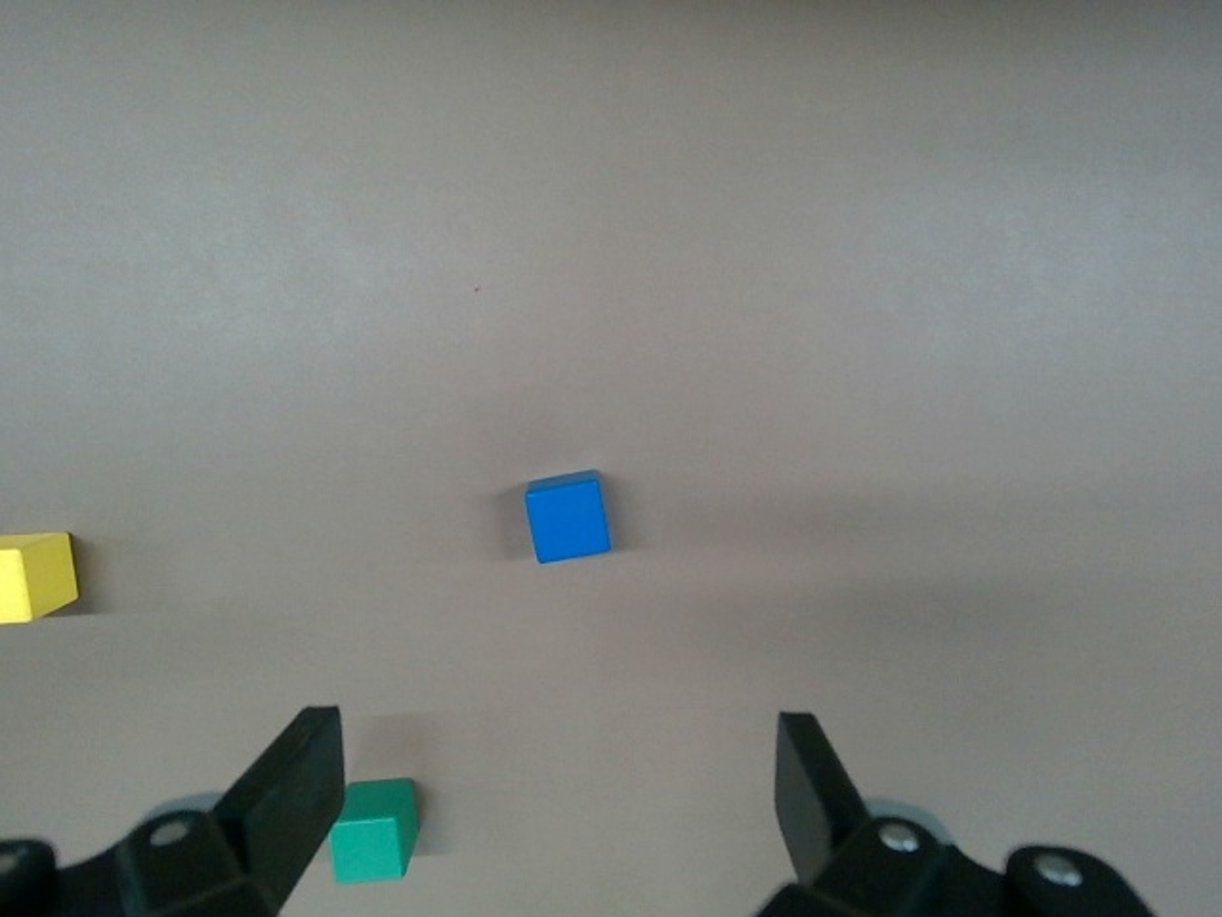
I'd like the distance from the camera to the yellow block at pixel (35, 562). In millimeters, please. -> 485 mm
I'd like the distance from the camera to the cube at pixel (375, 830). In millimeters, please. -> 518 mm
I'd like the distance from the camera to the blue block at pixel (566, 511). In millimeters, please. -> 491 mm
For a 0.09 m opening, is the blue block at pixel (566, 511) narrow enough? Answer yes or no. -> yes
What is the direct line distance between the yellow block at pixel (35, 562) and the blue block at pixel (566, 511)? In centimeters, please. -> 35.3 cm
